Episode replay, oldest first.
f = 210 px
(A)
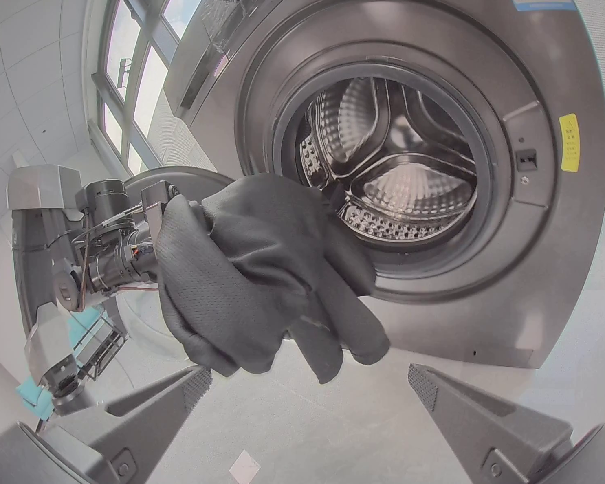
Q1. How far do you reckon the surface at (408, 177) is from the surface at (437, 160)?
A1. 91 millimetres

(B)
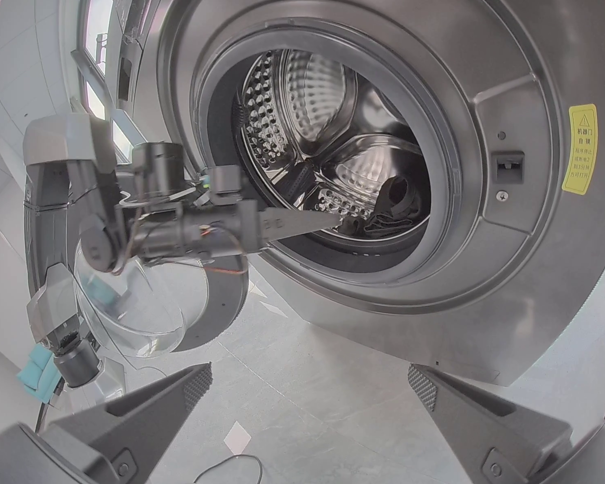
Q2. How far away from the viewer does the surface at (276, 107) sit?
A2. 486 millimetres

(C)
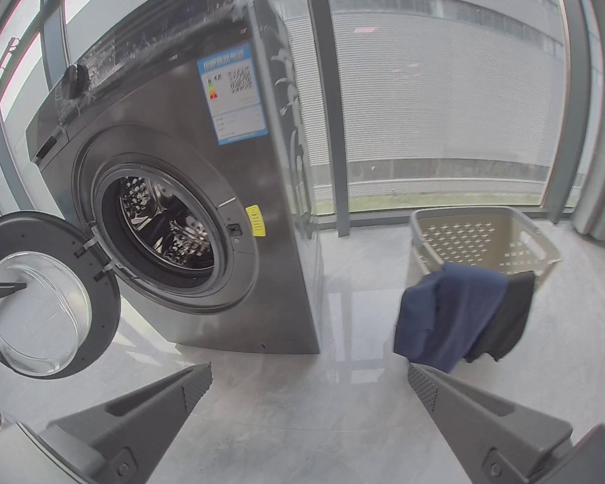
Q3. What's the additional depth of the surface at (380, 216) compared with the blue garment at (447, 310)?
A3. 762 millimetres

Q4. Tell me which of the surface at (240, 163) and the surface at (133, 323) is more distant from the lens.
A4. the surface at (133, 323)

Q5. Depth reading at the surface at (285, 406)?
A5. 481 millimetres

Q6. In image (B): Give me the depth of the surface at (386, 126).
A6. 382 millimetres

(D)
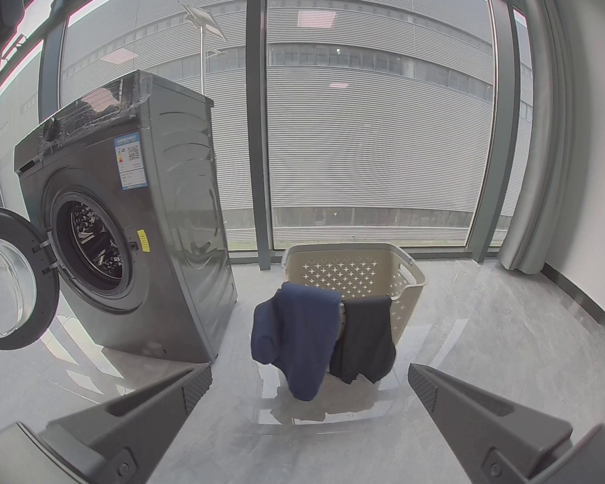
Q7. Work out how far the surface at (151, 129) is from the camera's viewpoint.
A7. 349 millimetres

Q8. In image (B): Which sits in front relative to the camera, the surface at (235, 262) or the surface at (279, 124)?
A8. the surface at (235, 262)

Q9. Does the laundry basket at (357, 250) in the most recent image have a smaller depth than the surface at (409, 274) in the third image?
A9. no

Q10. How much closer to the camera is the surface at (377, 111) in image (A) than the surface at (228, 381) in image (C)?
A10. 121 millimetres

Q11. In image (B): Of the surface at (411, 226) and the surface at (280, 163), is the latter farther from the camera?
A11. yes

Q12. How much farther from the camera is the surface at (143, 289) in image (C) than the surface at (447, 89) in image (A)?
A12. 346 millimetres

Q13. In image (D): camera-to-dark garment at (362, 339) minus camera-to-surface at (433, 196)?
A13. -750 millimetres

